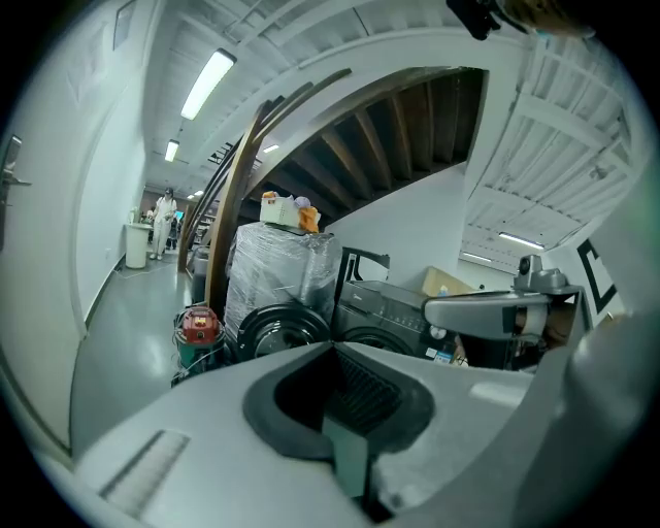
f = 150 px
Question: How far is point column 353, row 355 from where the picture was taken? Answer in centimeters. Reply in plain English.
Answer: Depth: 8.6 cm.

Question: In this picture, how far from the camera is point column 252, row 351? Answer in centimeters. Reply in plain English.
Answer: Maybe 64.8 cm.

Question: Depth reading at point column 437, row 185? Answer in centimeters. Reply in plain English.
Answer: Maybe 149.9 cm.

Question: What's the camera depth reading for point column 327, row 154? Answer in centimeters. Reply in plain English.
Answer: Somewhere near 106.8 cm.

Question: Point column 330, row 328 or point column 203, row 283, farther from camera? Reply in plain English.
Answer: Point column 203, row 283, it's more distant.

Question: Along the viewing direction, how far away is point column 398, row 169? Answer in centimeters. Reply in plain English.
Answer: It's 146.2 cm away.

